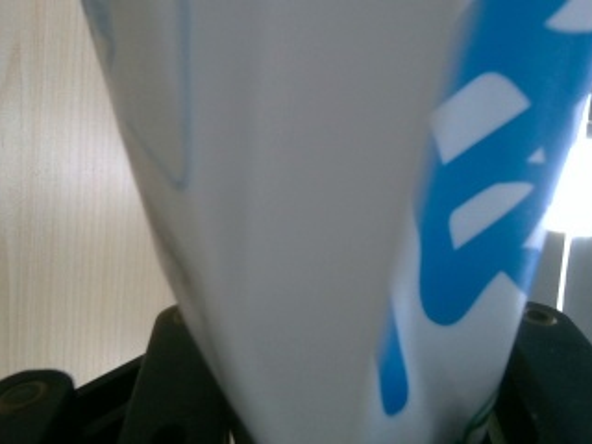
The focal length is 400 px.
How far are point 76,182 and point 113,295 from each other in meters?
0.099

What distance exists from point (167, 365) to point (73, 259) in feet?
0.687

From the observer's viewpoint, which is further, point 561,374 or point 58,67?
point 58,67

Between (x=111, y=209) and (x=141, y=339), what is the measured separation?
141mm

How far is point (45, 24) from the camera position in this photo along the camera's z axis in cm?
19.4

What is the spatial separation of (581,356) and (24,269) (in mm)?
223

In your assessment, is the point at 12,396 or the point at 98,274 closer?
the point at 12,396

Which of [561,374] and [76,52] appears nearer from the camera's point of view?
[561,374]

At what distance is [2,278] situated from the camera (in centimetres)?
18.3

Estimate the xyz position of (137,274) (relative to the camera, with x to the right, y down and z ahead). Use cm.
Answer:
(-13.3, 4.4, 33.9)

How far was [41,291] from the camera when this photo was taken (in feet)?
0.695

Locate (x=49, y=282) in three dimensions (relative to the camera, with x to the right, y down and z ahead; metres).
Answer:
(-0.133, 0.032, 0.217)

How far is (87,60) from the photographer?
0.764 ft

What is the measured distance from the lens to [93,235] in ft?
0.857

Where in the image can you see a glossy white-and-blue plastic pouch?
(317,185)

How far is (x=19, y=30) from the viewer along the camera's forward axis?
17.8cm

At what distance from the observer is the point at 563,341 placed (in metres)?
0.066

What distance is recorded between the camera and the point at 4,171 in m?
0.177
